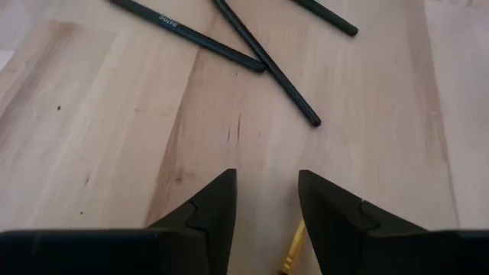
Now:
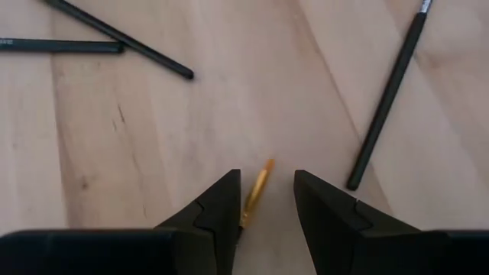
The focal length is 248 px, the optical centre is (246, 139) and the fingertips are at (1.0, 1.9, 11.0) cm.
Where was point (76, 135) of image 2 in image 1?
[190, 129]
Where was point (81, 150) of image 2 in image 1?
[189, 143]
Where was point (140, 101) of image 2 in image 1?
[260, 123]
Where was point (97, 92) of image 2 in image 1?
[224, 98]
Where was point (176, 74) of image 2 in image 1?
[302, 114]
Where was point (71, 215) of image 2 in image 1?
[154, 202]
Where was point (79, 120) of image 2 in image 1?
[199, 115]
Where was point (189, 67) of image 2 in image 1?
[319, 116]
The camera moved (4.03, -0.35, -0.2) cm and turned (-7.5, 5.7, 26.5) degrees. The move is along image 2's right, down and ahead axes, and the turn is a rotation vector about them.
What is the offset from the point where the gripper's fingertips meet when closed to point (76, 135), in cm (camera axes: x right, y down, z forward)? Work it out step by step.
Same point in image 1: (190, 129)
Lens distortion: small
Corrected for the turn = (190, 129) rotated by (7.5, -5.7, -26.5) degrees = (158, 129)
Disparity in x = 158 - 76 = 82 px
Pixels from centre = 158 - 246 = -88 px
Depth = (focal length * move right - pixels from centre * move ahead) / disparity = (248 * 4.03 - (-88) * (-0.2)) / 82 = (999.44 - 17.6) / 82 = 981.84 / 82 = 12.0 cm
Right of the camera = (x - centre x) * depth / focal length = (76 - 246) * 12.0 / 248 = -8.2 cm
Down from the camera = (y - centre y) * depth / focal length = (135 - 139) * 12.0 / 248 = -0.2 cm
Offset = (right, down, depth) - fingertips = (-8.2, -0.2, 12.0) - (1.0, 1.9, 11.0) = (-9.2, -2.1, 1.0) cm
Would the fingertips close on that exact spot? no
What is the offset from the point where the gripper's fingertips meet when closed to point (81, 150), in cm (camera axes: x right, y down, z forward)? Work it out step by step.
Same point in image 1: (189, 143)
Lens distortion: small
Corrected for the turn = (189, 143) rotated by (7.5, -5.7, -26.5) degrees = (164, 143)
Disparity in x = 164 - 81 = 83 px
Pixels from centre = 164 - 246 = -82 px
Depth = (focal length * move right - pixels from centre * move ahead) / disparity = (248 * 4.03 - (-82) * (-0.2)) / 83 = (999.44 - 16.4) / 83 = 983.04 / 83 = 11.8 cm
Right of the camera = (x - centre x) * depth / focal length = (81 - 246) * 11.8 / 248 = -7.9 cm
Down from the camera = (y - centre y) * depth / focal length = (150 - 139) * 11.8 / 248 = 0.5 cm
Offset = (right, down, depth) - fingertips = (-7.9, 0.5, 11.8) - (1.0, 1.9, 11.0) = (-8.9, -1.4, 0.8) cm
Would the fingertips close on that exact spot? no
